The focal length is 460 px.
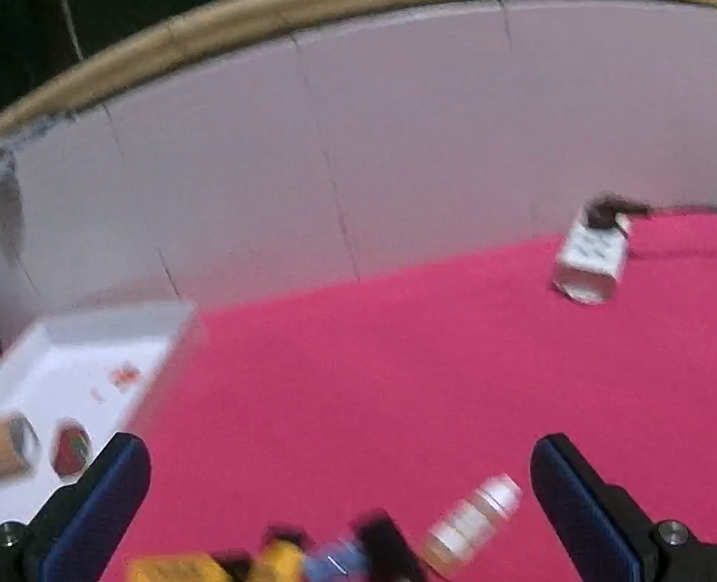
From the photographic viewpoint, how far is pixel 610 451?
0.739 feet

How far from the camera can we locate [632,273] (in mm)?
364

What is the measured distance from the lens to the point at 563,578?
0.562 feet

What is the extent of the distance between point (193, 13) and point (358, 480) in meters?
0.430

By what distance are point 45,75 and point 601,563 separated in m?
0.667

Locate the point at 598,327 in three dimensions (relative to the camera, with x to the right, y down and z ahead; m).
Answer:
(0.186, 0.028, 0.318)

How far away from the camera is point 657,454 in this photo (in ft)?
0.693

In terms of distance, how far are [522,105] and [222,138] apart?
28.4 centimetres

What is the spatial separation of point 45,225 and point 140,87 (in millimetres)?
194

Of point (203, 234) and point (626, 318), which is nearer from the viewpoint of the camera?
point (626, 318)

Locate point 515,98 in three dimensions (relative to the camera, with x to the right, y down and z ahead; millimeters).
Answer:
(149, -181, 385)

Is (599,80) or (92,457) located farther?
(599,80)

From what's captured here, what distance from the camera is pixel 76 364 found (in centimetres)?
43.8

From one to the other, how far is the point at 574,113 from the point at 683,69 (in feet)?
0.530

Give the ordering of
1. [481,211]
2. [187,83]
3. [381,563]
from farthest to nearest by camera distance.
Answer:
[481,211] > [187,83] > [381,563]

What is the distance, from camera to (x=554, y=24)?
350mm

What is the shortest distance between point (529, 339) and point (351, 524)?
0.625ft

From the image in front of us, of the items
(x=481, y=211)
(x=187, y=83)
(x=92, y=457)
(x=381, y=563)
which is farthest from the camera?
(x=481, y=211)

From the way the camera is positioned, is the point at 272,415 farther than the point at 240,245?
No

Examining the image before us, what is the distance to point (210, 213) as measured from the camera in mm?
431

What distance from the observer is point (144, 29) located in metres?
0.489

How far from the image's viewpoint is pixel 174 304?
43.3 cm

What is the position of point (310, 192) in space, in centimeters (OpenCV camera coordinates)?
(-4.5, -9.4, 42.5)
